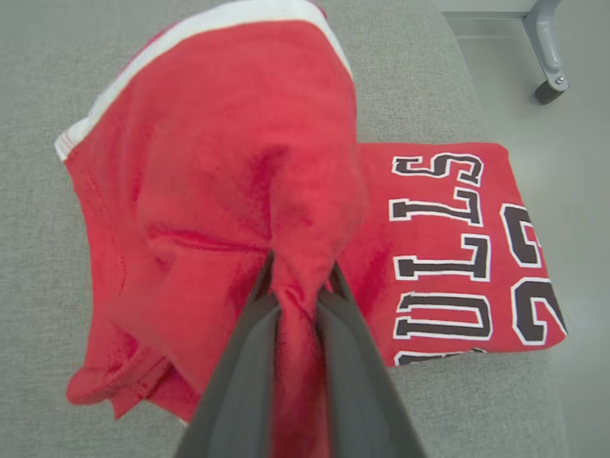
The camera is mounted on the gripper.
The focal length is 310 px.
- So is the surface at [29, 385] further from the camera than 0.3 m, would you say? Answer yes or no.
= No
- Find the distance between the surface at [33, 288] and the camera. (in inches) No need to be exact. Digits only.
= 7
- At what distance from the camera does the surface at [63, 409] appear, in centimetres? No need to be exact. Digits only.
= 16
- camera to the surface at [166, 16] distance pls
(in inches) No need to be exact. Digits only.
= 9
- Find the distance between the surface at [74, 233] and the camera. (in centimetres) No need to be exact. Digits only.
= 18
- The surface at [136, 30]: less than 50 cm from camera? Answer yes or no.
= Yes
